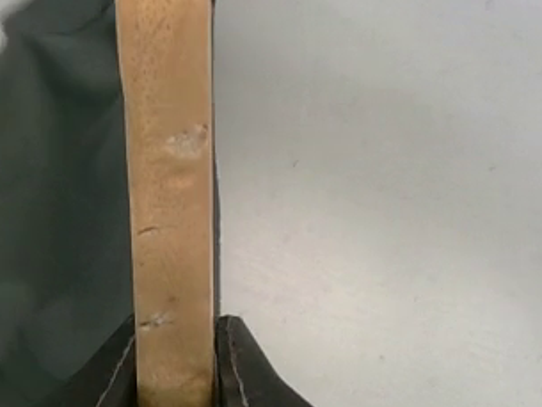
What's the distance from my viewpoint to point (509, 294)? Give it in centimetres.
44.3

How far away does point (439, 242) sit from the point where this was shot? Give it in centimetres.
44.6

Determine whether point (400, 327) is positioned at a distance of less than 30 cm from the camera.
No

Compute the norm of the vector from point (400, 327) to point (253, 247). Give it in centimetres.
10.4

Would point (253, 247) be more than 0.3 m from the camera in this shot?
Yes

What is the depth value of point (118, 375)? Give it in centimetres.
10.4

